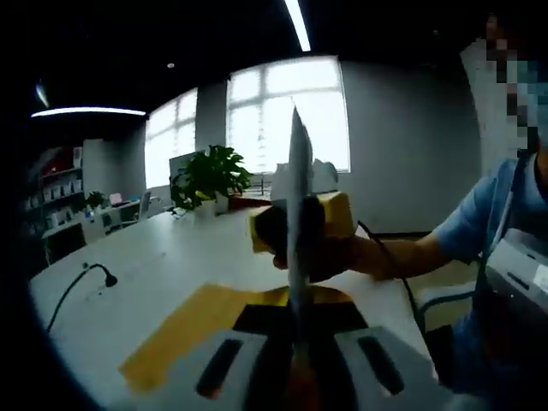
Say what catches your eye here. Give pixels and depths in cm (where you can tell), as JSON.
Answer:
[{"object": "toothpaste tube", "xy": [297, 188]}, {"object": "potted plant", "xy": [205, 175], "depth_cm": 82.1}, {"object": "white table", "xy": [171, 257], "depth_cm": 40.2}, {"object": "small yellow-brown board", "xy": [188, 330], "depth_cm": 15.4}, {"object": "blue shirt", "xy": [488, 231]}]

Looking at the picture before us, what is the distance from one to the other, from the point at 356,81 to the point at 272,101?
3.984ft

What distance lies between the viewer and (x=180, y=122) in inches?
99.45

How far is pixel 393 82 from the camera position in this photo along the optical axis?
1.74m

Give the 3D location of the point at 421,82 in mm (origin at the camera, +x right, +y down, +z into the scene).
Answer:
(1849, -1849, 1595)

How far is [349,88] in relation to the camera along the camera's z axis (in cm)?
192.6

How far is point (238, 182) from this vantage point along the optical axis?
0.98 meters

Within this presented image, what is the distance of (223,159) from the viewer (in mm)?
851

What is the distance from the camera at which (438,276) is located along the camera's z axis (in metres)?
1.18

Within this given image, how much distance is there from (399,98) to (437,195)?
1.44 metres

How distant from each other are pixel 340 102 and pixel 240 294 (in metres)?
2.50

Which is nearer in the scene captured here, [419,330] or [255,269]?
[419,330]

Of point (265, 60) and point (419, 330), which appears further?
point (265, 60)

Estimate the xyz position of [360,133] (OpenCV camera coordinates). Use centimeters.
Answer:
(86.2, -99.3, 205.0)

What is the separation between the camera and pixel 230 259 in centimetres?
40.6

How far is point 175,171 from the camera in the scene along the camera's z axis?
2463mm

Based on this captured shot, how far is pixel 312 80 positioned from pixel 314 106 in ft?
1.39

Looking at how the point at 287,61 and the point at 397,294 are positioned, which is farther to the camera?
the point at 287,61
